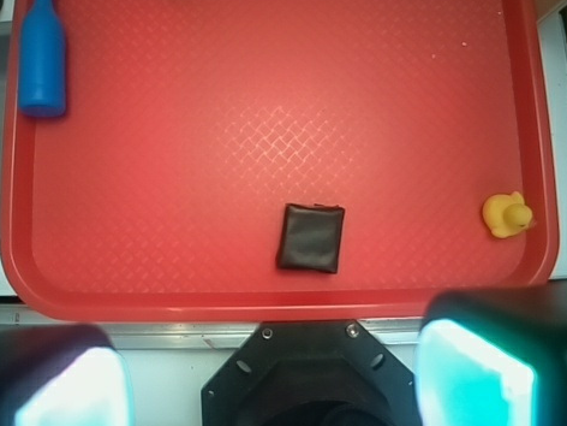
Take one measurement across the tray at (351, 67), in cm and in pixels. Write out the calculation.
Real size: about 42.5 cm
Opposite edges: (4, 127), (547, 119)
Size in the image = sqrt((547 - 4)^2 + (127 - 119)^2) = 543 px
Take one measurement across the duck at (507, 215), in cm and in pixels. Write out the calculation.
Real size: about 3.4 cm
Opposite edges: (497, 194), (517, 234)
Size in the image = sqrt((517 - 497)^2 + (234 - 194)^2) = 45 px
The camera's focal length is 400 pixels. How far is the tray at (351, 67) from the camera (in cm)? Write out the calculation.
Distance from the camera = focal length * real size / size in the image = 400 * 42.5 / 543 = 31.3 cm
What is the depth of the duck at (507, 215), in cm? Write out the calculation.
Distance from the camera = focal length * real size / size in the image = 400 * 3.4 / 45 = 30.2 cm
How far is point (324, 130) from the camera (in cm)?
31.4
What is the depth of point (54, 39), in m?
0.300
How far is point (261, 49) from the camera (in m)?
0.318
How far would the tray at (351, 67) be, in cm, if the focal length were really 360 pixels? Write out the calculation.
Distance from the camera = focal length * real size / size in the image = 360 * 42.5 / 543 = 28.2 cm
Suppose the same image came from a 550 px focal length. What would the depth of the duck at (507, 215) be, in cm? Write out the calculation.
Distance from the camera = focal length * real size / size in the image = 550 * 3.4 / 45 = 41.6 cm
